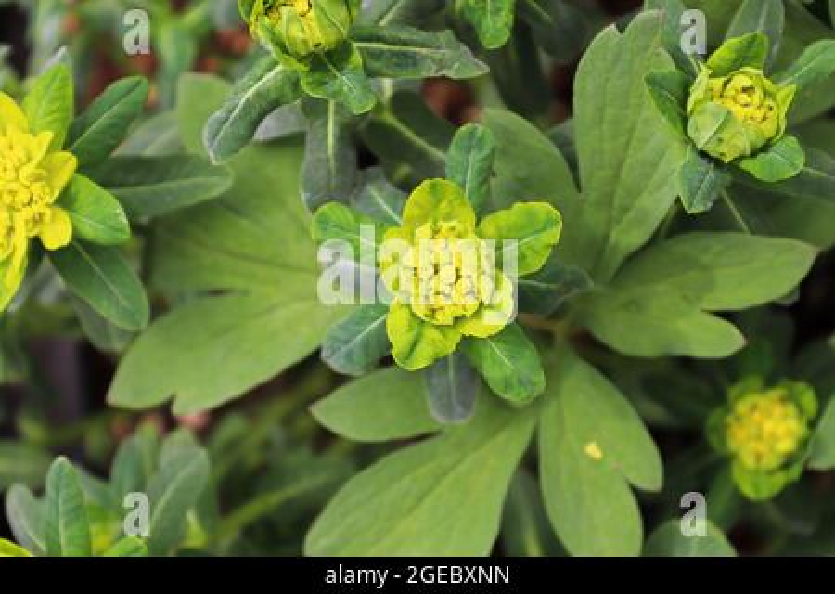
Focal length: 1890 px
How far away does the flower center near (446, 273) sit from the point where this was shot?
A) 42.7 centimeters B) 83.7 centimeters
A
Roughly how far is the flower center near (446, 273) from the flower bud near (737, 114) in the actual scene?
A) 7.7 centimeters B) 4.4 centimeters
A
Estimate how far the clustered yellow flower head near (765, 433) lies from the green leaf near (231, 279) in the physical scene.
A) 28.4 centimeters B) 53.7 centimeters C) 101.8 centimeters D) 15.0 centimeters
D
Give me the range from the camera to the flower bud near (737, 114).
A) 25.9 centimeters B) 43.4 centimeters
B
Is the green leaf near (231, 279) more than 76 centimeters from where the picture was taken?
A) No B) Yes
A
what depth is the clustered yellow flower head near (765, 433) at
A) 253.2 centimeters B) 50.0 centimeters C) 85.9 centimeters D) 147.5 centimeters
B
